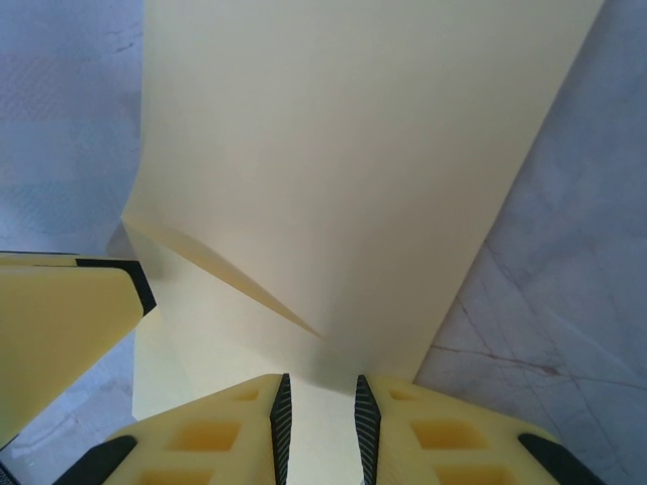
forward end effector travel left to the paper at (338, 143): 1.2 centimetres
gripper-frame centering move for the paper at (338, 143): right by 0.2 centimetres; up by 5.5 centimetres
